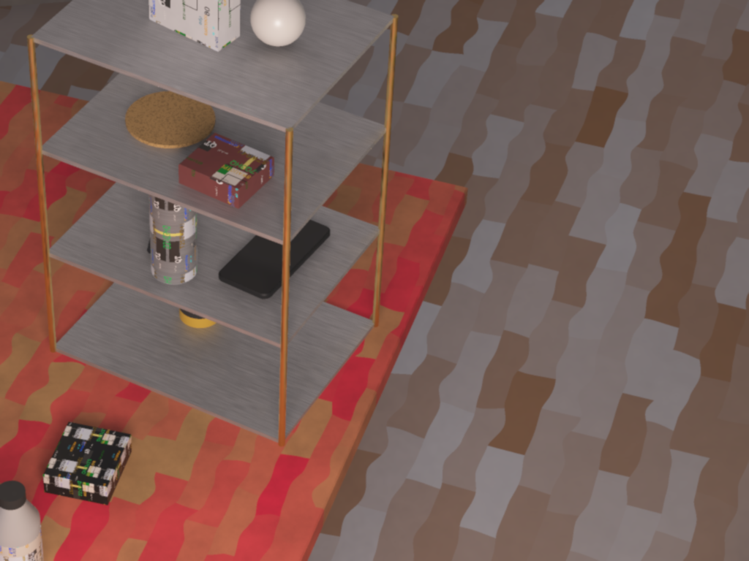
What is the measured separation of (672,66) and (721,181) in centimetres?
37.4

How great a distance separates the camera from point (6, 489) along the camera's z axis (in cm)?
224.0

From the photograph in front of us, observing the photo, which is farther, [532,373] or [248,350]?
[532,373]

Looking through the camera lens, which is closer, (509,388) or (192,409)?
(192,409)

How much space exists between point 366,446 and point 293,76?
1.381 metres

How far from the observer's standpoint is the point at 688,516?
3.475 m

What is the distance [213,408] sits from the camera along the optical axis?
8.318 feet

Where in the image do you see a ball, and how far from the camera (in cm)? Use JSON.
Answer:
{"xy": [278, 21], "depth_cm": 226.8}

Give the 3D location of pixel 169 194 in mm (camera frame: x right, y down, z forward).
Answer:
(-223, -94, 2352)

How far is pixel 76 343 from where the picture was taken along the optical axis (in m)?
2.608

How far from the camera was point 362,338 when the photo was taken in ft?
8.656

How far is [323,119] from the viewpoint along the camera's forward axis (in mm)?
2466

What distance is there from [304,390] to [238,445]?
116 millimetres

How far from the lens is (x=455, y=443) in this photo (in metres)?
3.574

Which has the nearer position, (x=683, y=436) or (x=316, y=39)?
(x=316, y=39)

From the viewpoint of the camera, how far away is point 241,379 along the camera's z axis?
2574 millimetres

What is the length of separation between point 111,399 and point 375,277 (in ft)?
1.144

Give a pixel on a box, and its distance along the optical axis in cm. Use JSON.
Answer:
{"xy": [226, 170], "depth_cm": 234.4}

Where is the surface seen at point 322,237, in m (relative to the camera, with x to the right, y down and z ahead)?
(-0.060, -0.051, 2.531)
